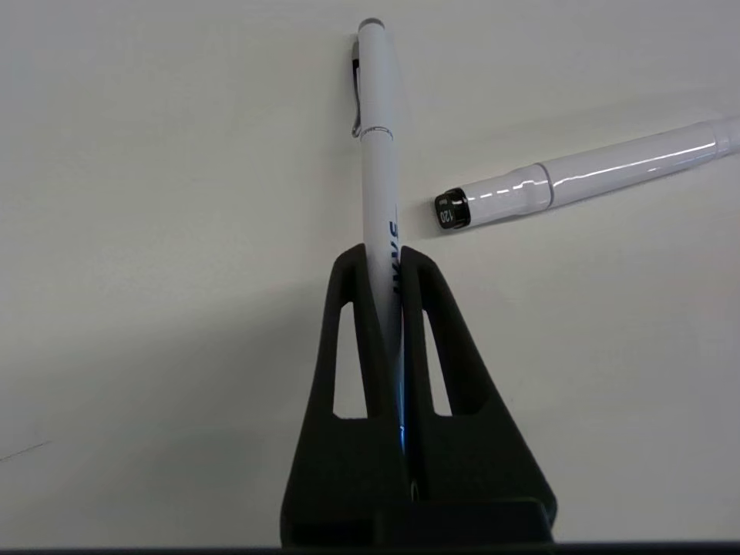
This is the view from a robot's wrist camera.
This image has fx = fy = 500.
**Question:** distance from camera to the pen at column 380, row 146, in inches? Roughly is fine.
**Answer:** 5 in

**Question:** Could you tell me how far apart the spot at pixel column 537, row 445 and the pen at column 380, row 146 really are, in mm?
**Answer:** 117 mm

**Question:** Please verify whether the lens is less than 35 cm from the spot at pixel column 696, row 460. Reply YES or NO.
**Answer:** YES

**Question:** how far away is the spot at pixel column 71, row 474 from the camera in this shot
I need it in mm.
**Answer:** 126 mm

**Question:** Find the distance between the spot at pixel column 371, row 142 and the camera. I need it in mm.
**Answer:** 130 mm

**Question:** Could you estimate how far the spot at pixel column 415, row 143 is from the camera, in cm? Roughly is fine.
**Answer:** 17 cm

